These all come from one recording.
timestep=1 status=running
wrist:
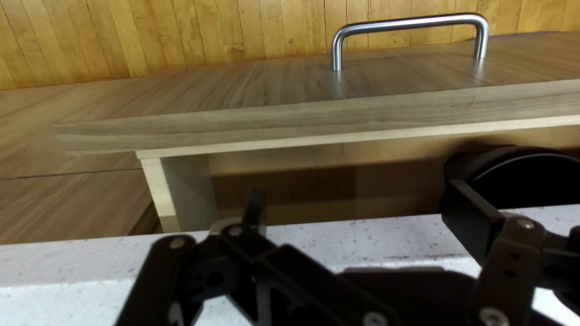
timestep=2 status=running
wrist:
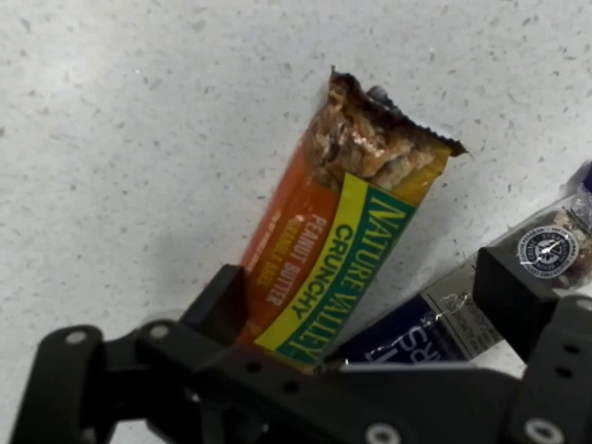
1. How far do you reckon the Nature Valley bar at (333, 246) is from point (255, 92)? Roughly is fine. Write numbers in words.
six centimetres
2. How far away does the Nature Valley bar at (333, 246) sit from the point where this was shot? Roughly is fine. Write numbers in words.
fourteen centimetres
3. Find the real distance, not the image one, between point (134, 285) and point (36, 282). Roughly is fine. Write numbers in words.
three centimetres
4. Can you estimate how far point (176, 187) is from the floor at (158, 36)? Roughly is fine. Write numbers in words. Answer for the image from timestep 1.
eighty-three centimetres
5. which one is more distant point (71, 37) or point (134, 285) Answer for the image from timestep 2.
point (134, 285)
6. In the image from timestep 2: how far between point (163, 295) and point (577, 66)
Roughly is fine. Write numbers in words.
seventeen centimetres
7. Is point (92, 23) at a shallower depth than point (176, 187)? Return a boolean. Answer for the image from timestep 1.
false
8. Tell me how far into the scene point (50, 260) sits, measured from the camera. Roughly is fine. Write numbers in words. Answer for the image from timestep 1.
nineteen centimetres
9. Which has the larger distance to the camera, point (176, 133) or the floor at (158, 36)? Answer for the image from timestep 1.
the floor at (158, 36)
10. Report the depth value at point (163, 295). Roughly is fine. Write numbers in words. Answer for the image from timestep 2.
seventeen centimetres
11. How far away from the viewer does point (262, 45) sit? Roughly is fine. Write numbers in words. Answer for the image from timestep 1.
ninety-three centimetres
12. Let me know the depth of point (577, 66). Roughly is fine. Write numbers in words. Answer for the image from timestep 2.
seventeen centimetres
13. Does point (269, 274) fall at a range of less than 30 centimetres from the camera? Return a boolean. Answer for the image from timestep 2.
true
